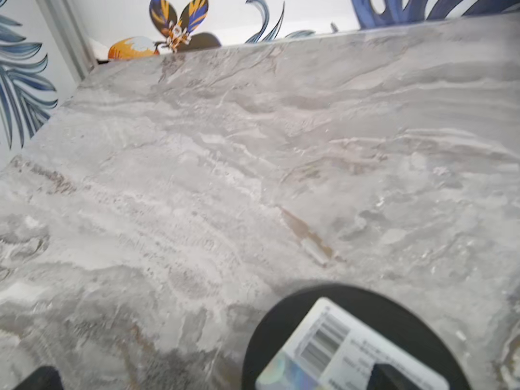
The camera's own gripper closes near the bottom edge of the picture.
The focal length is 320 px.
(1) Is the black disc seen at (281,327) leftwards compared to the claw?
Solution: No.
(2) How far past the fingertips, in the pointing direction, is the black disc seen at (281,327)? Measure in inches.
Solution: 1.6 in.
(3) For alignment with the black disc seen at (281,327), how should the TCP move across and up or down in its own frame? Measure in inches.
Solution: 1.1 in right, then 0.8 in down.
